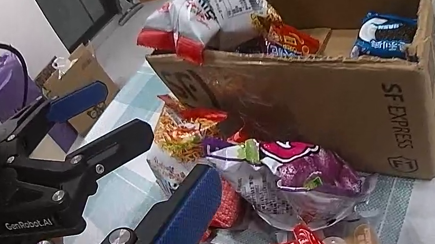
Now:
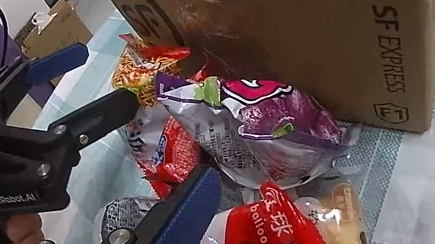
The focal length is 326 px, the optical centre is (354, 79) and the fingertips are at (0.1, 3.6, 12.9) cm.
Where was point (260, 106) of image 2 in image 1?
[294, 163]
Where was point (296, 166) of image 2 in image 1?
[324, 211]
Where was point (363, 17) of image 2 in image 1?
[374, 92]
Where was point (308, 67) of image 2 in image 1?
[330, 129]
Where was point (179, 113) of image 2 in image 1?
[225, 170]
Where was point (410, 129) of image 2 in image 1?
[420, 177]
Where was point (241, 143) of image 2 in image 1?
[277, 193]
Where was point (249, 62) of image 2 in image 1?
[281, 125]
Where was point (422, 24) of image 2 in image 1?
[422, 97]
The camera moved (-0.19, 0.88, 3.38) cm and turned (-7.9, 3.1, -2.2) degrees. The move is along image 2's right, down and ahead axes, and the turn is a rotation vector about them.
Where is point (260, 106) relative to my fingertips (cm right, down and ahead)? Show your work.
In image 1: (294, 163)
Lens distortion: small
With the camera's turn undone = (294, 163) rotated by (7.9, -3.1, 2.2) degrees = (275, 114)
Shift in x = 275 - 260 = 15 px
Pixels from centre = 275 - 354 = -79 px
Depth = (focal length * move right - pixels from centre * move ahead) / shift = (326 * (-0.19) - (-79) * 3.38) / 15 = (-61.94 - (-267.02)) / 15 = 205.08 / 15 = 13.7 cm
Right of the camera ~ -4.1 cm
Down from the camera ~ 1.1 cm
Offset = (right, down, depth) - fingertips = (-4.1, 1.1, 13.7) - (0.1, 3.6, 12.9) = (-4.2, -2.5, 0.8) cm
Between the fingers? no
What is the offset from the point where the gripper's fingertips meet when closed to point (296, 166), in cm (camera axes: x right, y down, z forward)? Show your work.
In image 1: (324, 211)
Lens distortion: small
With the camera's turn undone = (324, 211) rotated by (7.9, -3.1, 2.2) degrees = (304, 160)
Shift in x = 304 - 296 = 8 px, too small to triangulate
Depth by eye ~ 14.3 cm
Right of the camera ~ -2.6 cm
Down from the camera ~ 4.0 cm
Offset = (right, down, depth) - fingertips = (-2.6, 4.0, 14.3) - (0.1, 3.6, 12.9) = (-2.7, 0.4, 1.4) cm
Between the fingers? maybe
